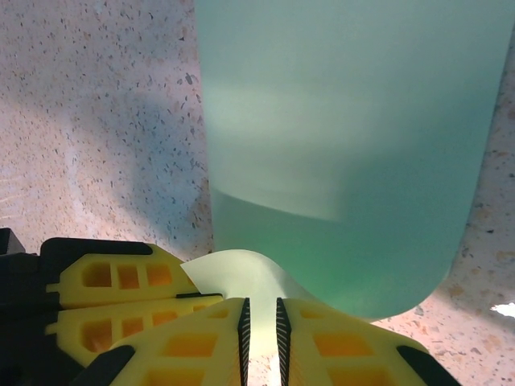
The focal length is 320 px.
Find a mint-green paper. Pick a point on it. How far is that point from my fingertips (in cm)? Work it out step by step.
Where the fingertips would meet: at (263, 313), depth ≈ 9.3 cm
Mint-green paper: at (349, 108), depth ≈ 9.7 cm
Ahead = object depth - fingertip depth = 9.7 - 9.3 = 0.4 cm
Right of the fingertips ≈ 2.7 cm
Down from the fingertips ≈ -6.2 cm
Distance = √(ahead² + right² + down²) = √(0.4² + 2.7² + (-6.2)²) = 6.8 cm
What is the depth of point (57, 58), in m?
0.196
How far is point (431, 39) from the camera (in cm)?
8.0
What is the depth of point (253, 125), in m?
0.120
